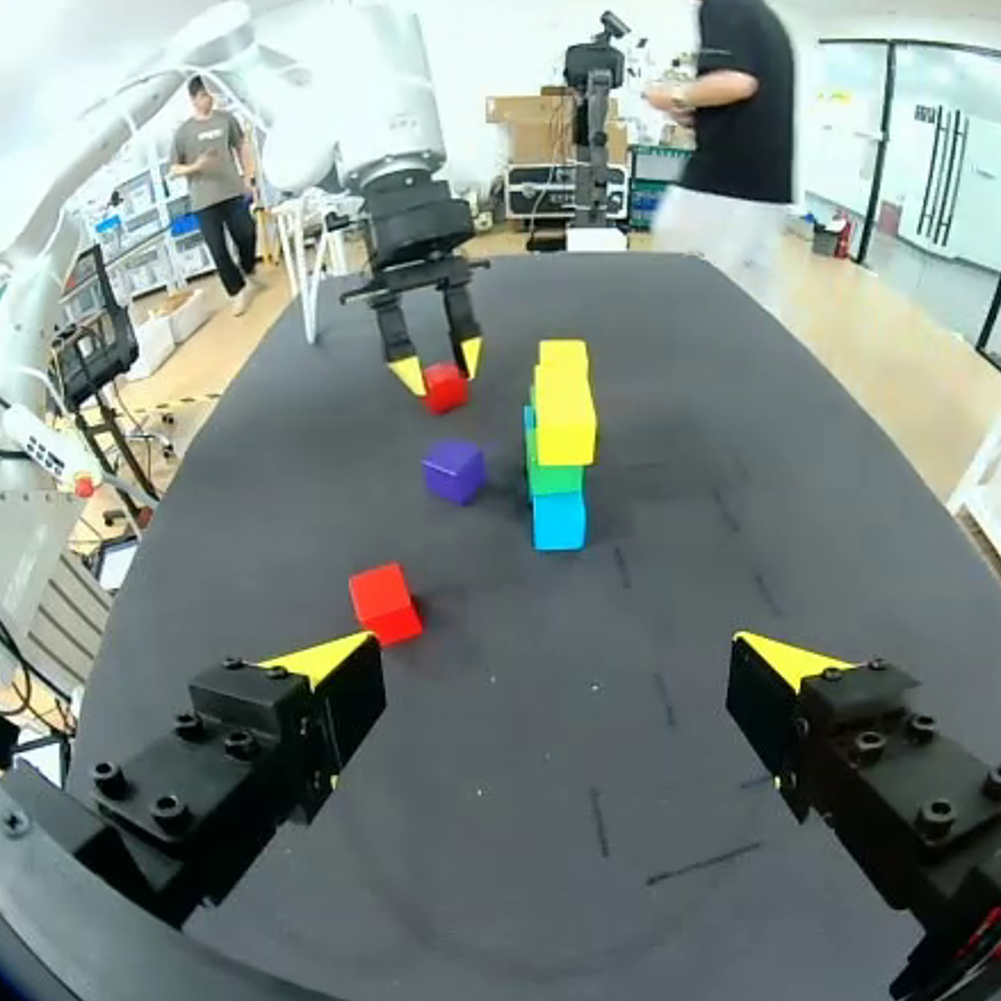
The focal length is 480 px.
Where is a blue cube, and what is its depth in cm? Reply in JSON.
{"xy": [562, 521], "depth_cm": 28.8}
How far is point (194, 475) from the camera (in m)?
0.338
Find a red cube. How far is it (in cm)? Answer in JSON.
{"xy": [379, 591], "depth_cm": 23.5}
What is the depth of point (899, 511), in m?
0.325
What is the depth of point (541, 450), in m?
0.258
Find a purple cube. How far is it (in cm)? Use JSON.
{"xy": [454, 466], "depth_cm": 31.1}
